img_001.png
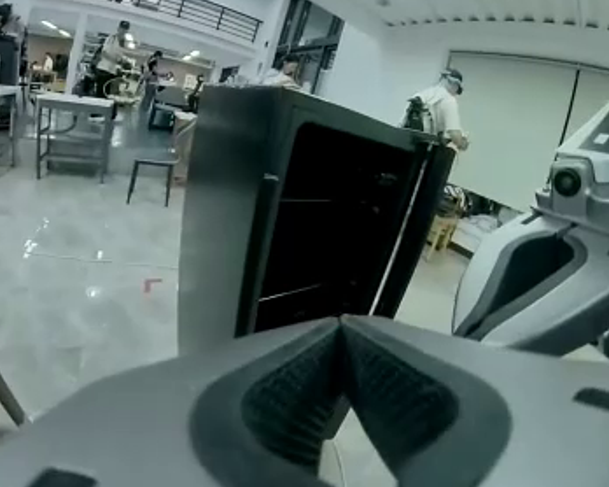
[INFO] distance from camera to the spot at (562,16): 1.32 meters.
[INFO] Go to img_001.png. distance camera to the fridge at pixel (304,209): 0.53 meters.
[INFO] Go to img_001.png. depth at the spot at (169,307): 1.31 meters.
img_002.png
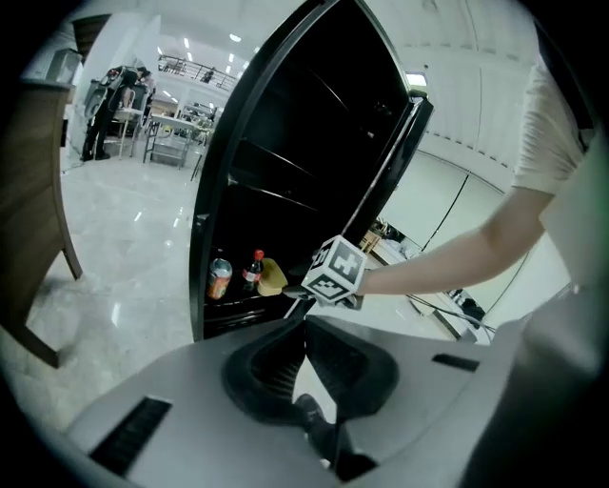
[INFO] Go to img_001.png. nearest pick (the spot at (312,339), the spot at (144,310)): The spot at (312,339).
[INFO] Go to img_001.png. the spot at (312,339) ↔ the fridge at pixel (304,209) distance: 0.44 meters.
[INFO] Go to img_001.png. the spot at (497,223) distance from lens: 2.74 meters.
